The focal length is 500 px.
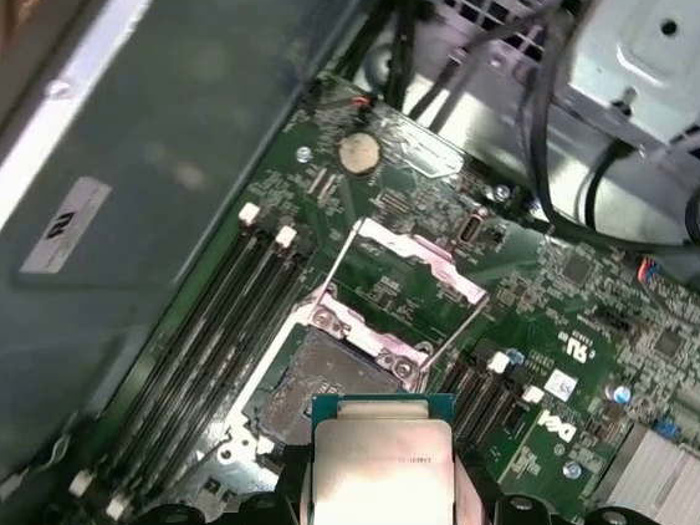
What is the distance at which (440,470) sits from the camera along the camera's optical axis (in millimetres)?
150

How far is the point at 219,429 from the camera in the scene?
241 millimetres

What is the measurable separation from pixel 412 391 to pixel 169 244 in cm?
13.1

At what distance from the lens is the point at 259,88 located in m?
0.203

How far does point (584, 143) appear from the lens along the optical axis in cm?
26.2

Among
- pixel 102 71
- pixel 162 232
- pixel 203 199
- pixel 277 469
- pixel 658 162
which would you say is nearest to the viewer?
pixel 102 71

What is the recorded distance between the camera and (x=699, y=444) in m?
0.238

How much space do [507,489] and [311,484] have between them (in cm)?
13.3

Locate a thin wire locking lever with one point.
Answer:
(459, 330)

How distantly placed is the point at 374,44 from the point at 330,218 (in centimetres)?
10.2

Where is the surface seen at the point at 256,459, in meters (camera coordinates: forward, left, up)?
(0.236, 0.045, -0.095)

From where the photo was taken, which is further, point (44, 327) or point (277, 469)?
point (277, 469)

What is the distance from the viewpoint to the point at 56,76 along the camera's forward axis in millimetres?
98

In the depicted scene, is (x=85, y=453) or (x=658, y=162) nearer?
(x=85, y=453)

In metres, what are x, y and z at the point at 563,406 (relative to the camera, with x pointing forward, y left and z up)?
(0.240, -0.106, -0.071)

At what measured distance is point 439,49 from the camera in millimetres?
270

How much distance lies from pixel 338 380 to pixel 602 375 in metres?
0.130

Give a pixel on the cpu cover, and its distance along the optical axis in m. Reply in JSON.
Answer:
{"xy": [418, 254], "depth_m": 0.245}

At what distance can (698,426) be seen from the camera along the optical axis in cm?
23.9
